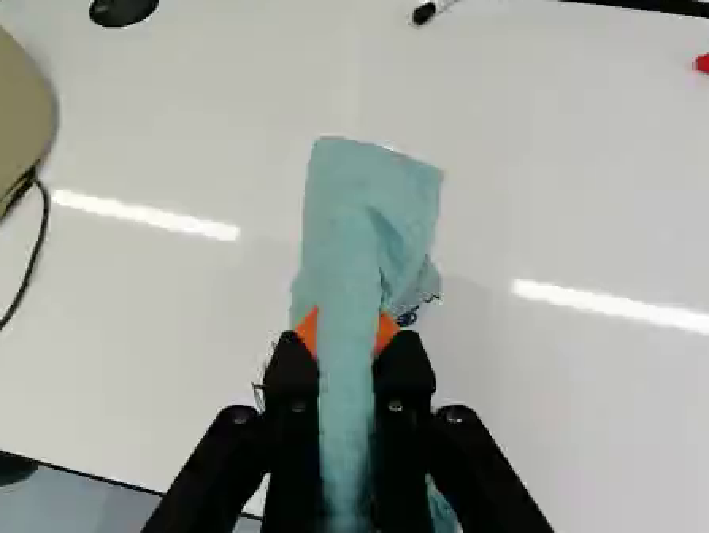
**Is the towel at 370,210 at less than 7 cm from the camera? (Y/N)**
N.

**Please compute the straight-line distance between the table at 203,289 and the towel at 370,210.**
Roughly 22.1 cm.

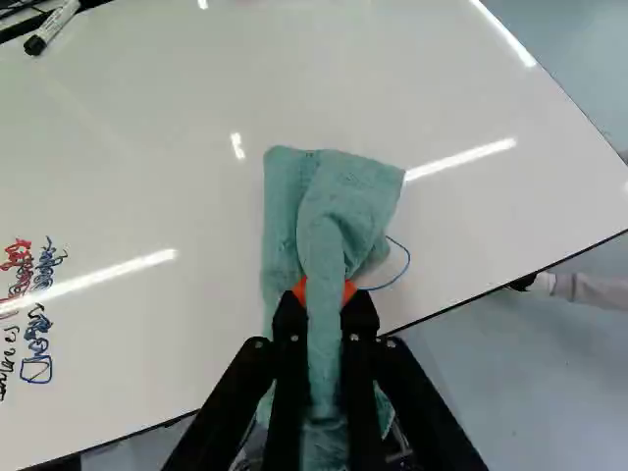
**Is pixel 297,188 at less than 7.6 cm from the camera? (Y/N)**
N.

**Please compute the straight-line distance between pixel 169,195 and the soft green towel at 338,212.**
Roughly 19.9 cm.

